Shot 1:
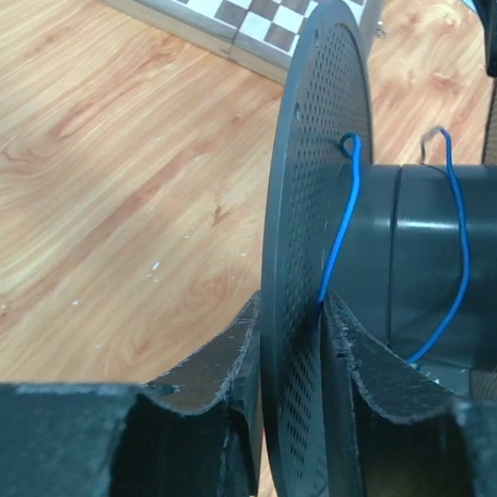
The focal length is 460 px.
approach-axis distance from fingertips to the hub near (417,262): 16 millimeters
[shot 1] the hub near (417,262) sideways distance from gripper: right 42 millimeters
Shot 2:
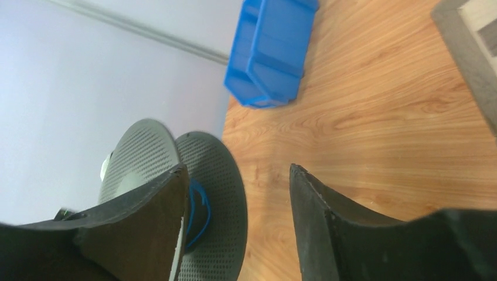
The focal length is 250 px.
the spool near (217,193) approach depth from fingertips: 29 millimeters
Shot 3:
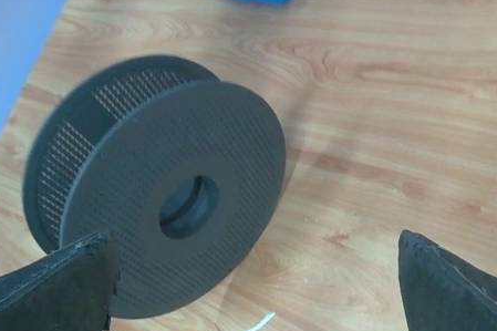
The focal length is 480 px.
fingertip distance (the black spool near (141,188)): 176 millimeters
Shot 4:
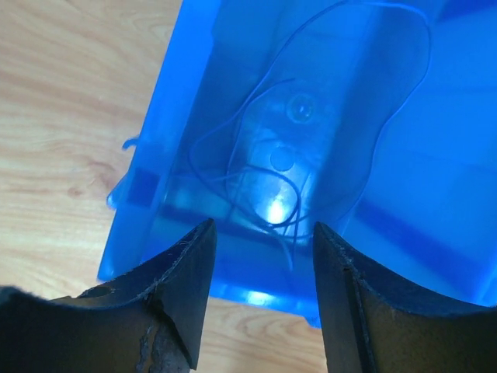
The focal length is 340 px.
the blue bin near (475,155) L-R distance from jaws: right 97 millimeters
